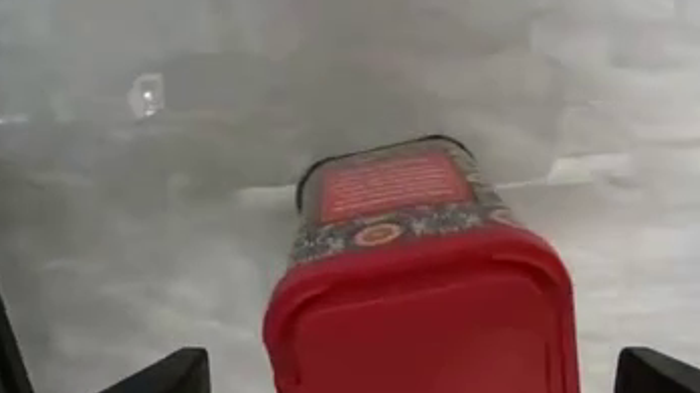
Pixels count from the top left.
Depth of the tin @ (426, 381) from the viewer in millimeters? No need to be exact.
103

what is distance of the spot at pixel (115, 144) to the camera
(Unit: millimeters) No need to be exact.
175

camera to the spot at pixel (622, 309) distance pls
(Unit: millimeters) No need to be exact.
188

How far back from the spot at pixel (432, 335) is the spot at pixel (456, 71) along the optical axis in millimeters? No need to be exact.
68

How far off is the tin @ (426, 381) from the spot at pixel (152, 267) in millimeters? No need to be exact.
107

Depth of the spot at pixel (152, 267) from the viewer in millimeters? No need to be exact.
185

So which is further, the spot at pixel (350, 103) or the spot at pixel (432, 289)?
spot at pixel (350, 103)

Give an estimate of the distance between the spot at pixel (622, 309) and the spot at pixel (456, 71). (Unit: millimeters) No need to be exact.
86

